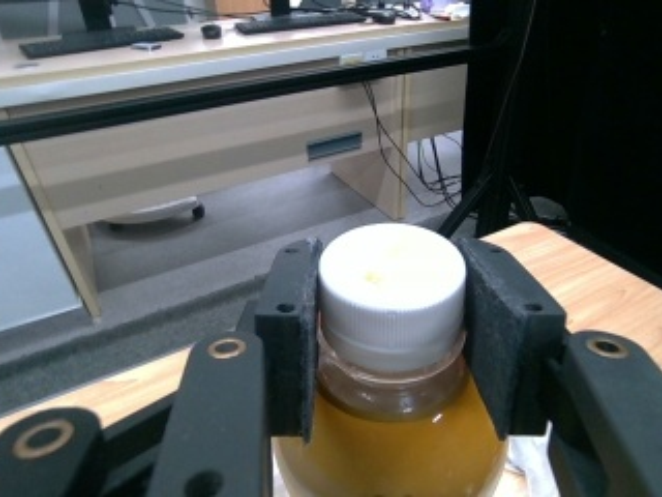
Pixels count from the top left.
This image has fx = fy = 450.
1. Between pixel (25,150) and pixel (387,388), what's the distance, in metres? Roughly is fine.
1.4 metres
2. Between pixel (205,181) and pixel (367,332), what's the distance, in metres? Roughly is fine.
1.4 metres
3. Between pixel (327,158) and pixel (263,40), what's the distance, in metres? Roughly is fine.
0.4 metres
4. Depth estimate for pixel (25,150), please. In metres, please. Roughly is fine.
1.2 metres
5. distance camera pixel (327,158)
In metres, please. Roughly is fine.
1.6 metres
